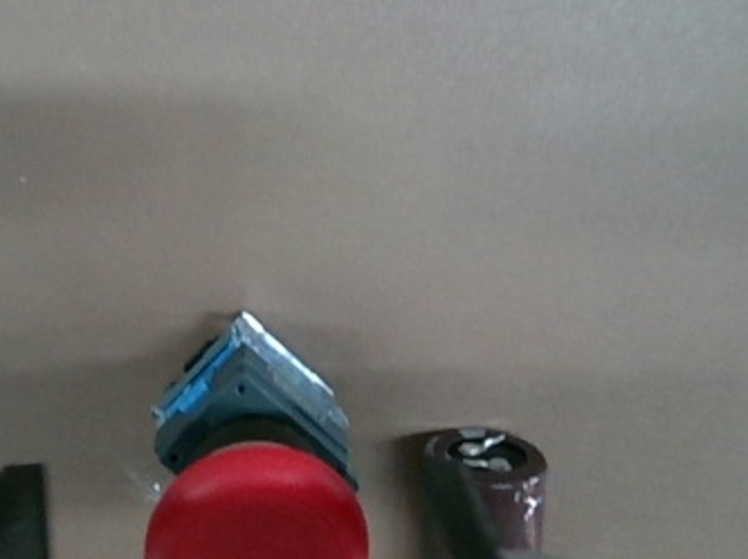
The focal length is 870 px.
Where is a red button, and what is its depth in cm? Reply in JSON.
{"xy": [254, 555], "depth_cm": 14.4}
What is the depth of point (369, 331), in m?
0.22
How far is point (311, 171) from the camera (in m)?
0.21
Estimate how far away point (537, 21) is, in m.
0.21
